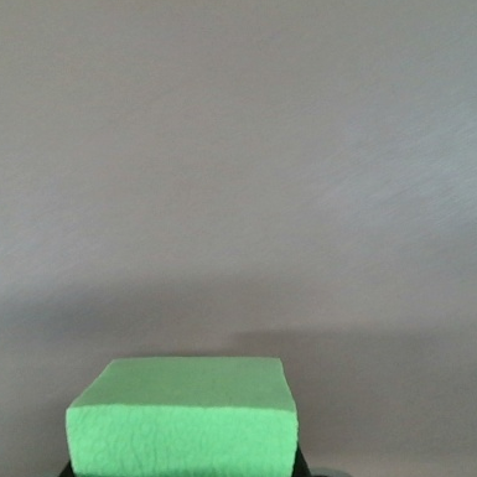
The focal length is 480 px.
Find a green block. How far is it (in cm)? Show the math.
Location: (181, 442)
Opposite edges: (71, 459), (293, 459)
Apparent span = 293 − 71 = 222 px
Real span ≈ 5.6 cm
Depth = focal length × real span ÷ apparent span = 480 × 5.6 ÷ 222 = 12.1 cm
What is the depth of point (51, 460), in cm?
24.6
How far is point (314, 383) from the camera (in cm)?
23.0
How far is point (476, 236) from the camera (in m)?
0.217
